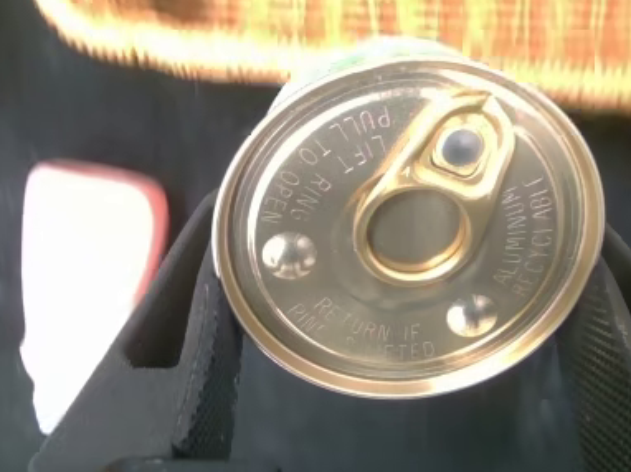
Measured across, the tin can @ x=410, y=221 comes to 6.8 centimetres.
